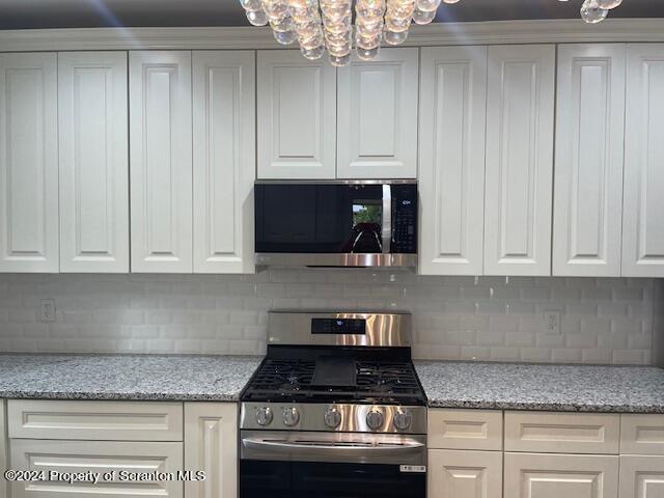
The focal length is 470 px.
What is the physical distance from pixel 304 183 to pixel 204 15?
3.20 feet

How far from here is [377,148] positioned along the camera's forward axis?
82.7 inches

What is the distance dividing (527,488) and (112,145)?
230 cm

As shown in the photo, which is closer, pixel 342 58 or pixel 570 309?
pixel 342 58

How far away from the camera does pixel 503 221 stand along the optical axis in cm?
208

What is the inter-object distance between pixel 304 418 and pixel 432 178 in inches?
45.5

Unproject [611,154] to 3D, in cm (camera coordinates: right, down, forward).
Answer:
(122, -41, 204)

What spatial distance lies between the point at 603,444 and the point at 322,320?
50.9 inches

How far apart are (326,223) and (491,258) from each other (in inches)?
29.8

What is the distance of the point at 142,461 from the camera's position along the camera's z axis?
1.90 m

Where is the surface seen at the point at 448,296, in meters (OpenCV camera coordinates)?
(0.60, 0.24, 2.41)

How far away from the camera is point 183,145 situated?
84.6 inches

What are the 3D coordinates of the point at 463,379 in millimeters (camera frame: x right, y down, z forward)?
(586, 581, 2082)

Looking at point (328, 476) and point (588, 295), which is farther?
point (588, 295)

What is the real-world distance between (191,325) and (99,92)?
1221 mm

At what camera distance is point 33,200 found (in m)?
2.19

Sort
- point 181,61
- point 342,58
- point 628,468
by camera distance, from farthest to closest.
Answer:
1. point 181,61
2. point 628,468
3. point 342,58

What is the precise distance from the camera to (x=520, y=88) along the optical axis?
2.05 m

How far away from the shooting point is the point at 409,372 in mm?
2154

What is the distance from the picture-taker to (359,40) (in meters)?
1.34

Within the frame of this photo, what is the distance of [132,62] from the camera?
214 centimetres

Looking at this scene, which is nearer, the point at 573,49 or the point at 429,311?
the point at 573,49

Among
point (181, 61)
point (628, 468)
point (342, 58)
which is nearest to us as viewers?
point (342, 58)
